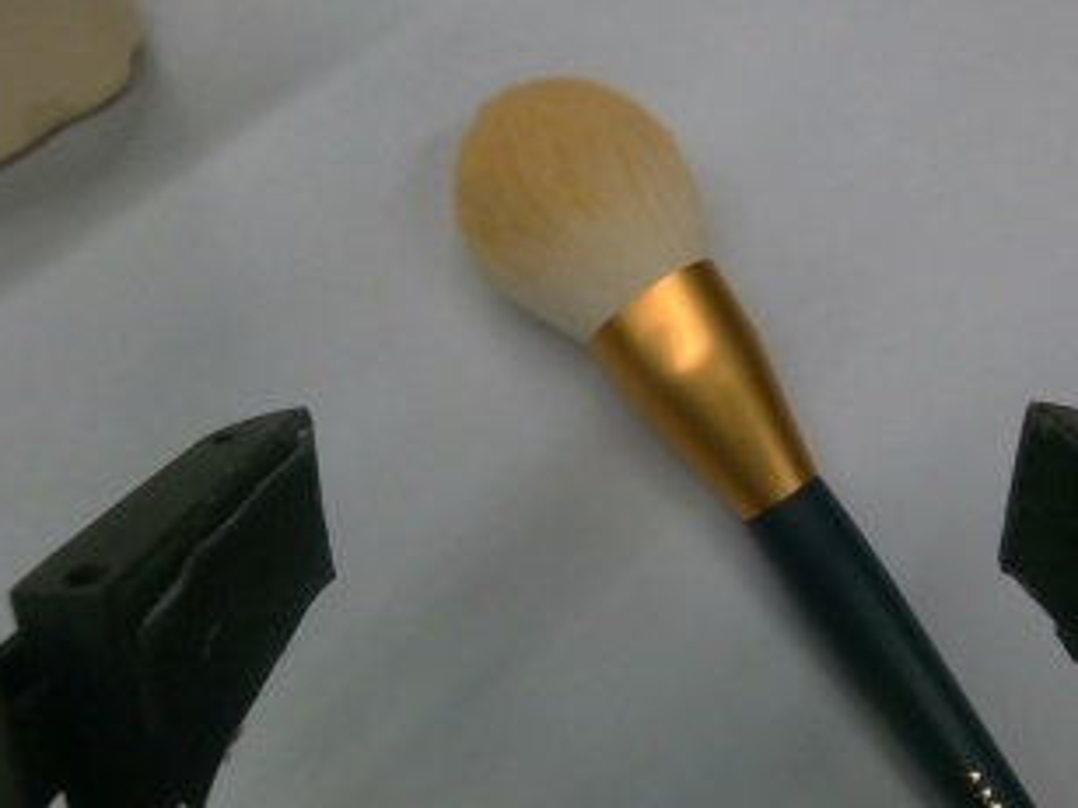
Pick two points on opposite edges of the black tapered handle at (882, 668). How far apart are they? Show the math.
True span: about 1.5 cm
Endpoints: (857, 685), (927, 638)
Apparent span = sqrt((927 - 857)^2 + (685 - 638)^2) = 84 px
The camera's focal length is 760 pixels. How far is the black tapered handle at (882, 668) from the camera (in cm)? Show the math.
Distance from the camera = focal length * true span / apparent span = 760 * 1.5 / 84 = 13.6 cm
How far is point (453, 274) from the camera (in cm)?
16.7
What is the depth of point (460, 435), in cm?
15.7
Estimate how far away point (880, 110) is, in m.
0.183
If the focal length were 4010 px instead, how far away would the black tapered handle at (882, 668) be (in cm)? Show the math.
Distance from the camera = focal length * true span / apparent span = 4010 * 1.5 / 84 = 71.6 cm
